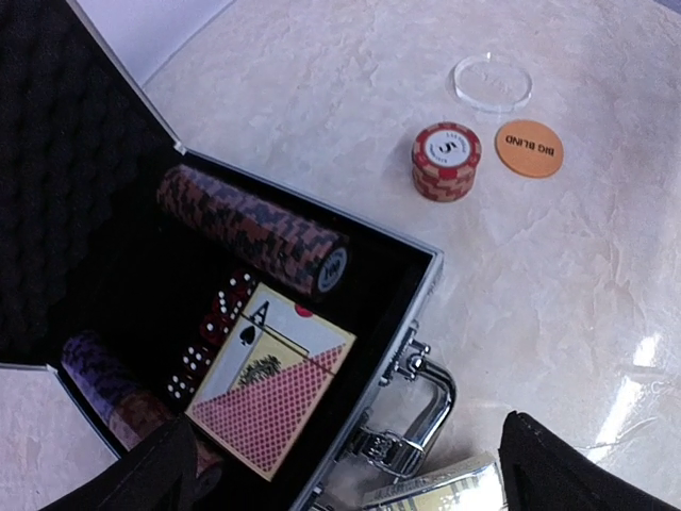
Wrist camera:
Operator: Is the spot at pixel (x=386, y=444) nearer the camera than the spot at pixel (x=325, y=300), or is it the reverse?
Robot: spot at pixel (x=386, y=444)
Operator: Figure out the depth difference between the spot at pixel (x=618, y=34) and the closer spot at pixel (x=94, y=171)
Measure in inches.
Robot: 1.7
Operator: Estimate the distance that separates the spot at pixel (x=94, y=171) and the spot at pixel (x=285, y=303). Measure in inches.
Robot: 6.1
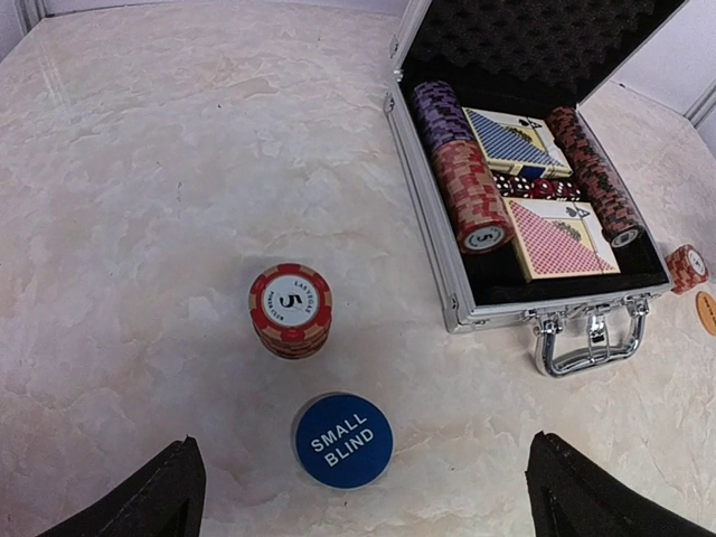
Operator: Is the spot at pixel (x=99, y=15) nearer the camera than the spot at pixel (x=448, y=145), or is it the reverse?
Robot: spot at pixel (x=448, y=145)
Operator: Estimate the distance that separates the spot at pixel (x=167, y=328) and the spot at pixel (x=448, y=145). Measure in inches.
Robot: 8.2
